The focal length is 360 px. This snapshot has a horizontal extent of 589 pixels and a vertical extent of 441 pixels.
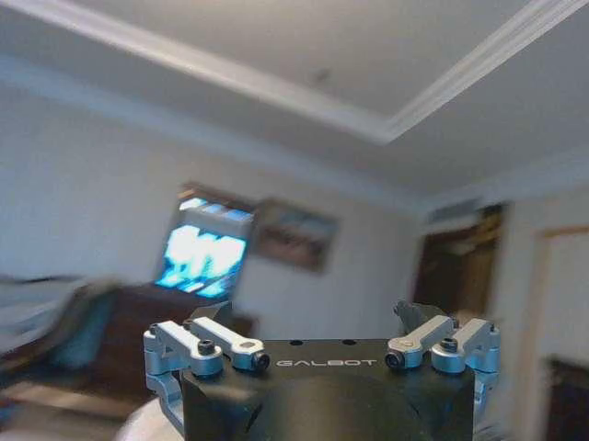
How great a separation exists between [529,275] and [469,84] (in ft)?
4.443

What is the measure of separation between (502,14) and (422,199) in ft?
8.013

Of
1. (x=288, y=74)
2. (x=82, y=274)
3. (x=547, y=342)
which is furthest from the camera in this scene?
(x=82, y=274)

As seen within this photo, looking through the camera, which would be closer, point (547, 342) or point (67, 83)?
point (547, 342)

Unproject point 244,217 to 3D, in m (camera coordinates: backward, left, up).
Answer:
(-3.502, 0.499, 0.075)

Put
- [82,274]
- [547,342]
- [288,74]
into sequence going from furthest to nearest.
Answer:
[82,274] → [288,74] → [547,342]

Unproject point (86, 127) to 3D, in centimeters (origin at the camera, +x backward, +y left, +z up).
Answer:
(-328.2, 190.7, 89.4)

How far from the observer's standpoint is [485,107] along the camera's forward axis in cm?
216.7

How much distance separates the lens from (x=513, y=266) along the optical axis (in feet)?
8.525

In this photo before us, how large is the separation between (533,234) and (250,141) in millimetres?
2531

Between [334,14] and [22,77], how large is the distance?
9.657 ft

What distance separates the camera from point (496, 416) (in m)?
2.351

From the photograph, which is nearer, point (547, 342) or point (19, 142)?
point (547, 342)

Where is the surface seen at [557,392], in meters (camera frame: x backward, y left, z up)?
(-1.966, -1.426, -0.919)

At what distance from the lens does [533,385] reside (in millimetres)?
2172

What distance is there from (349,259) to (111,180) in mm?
2389

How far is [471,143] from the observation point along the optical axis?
2.611 metres

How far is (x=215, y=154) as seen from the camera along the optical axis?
3.527m

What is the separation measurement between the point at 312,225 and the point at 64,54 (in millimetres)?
2548

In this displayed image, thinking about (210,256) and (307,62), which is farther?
(210,256)

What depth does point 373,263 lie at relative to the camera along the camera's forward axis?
3.783 m

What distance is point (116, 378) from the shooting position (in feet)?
8.805

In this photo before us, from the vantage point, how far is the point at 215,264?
3.386 m
